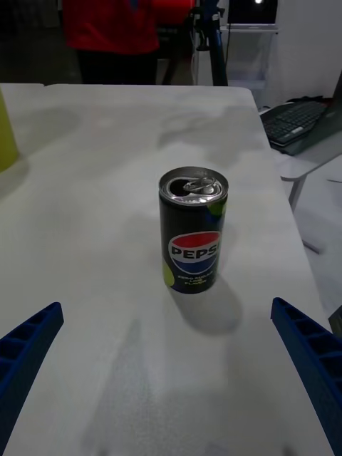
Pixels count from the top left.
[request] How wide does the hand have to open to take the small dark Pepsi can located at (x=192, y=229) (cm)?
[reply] about 4.7 centimetres
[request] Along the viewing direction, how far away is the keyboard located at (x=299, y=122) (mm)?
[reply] about 933 millimetres
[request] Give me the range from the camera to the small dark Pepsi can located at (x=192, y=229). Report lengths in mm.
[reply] about 204 millimetres
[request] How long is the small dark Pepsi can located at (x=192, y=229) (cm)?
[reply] about 11.2 centimetres
